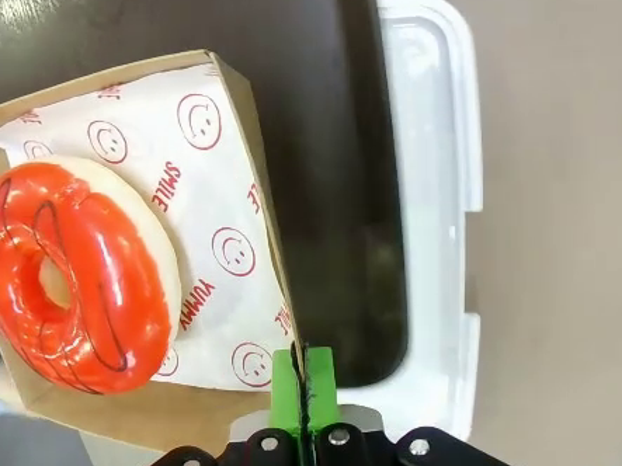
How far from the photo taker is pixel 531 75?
0.39 meters

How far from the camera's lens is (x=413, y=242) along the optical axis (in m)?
0.46

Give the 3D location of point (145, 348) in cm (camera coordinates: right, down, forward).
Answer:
(-5.2, 3.7, 15.4)

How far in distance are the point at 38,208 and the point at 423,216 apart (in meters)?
0.35

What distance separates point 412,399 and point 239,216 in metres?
0.42

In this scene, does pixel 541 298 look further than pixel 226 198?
Yes

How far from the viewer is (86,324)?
15.0cm

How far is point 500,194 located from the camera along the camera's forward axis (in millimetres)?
433

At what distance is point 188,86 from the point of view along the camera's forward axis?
14.7cm

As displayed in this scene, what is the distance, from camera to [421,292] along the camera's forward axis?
46.9 centimetres

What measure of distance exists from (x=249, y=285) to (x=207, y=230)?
0.075 feet

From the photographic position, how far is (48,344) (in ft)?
0.52

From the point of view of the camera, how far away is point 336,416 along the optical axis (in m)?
0.12

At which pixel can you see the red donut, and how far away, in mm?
[79,277], 146 mm

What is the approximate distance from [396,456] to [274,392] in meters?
0.04

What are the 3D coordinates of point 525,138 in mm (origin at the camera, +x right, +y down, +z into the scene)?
(188, -81, 412)

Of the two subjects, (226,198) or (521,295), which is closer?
(226,198)

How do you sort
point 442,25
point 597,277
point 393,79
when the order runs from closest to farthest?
point 442,25 < point 393,79 < point 597,277
